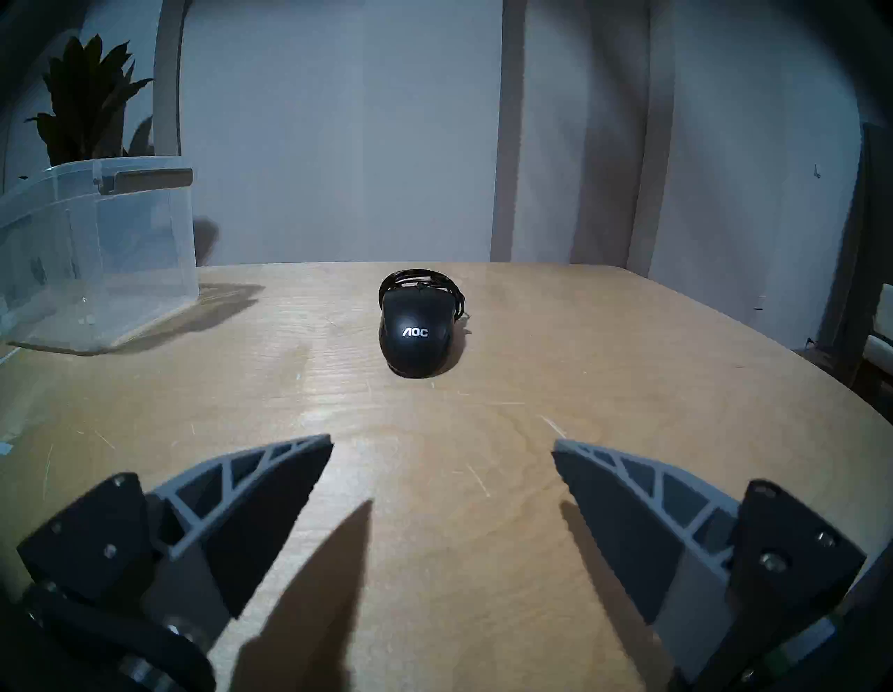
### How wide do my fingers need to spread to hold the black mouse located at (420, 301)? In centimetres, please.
5.3

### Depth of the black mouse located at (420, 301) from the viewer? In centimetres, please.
25.4

